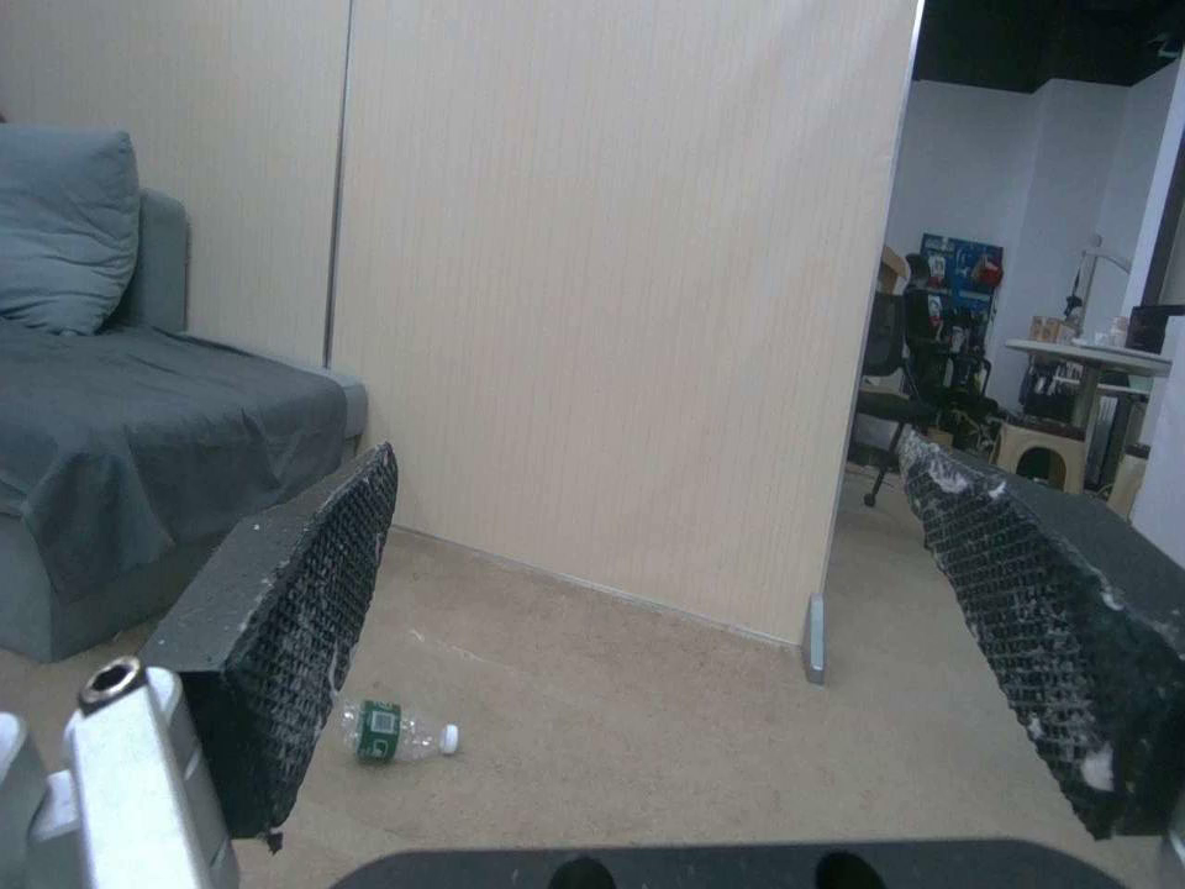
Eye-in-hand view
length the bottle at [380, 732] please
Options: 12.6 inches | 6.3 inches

6.3 inches

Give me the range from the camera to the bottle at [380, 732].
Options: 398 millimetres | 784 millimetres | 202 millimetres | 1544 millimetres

784 millimetres

